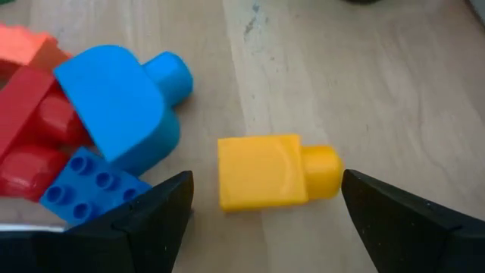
From the wrist cam's point of view, where is the yellow brick near 274,171 relative to the gripper's aim, horizontally and vertically?
=> Right: 0.3 cm; up: 0.5 cm.
How far away from the viewer does the yellow brick near 274,171 sit?
=> Approx. 10.5 cm.
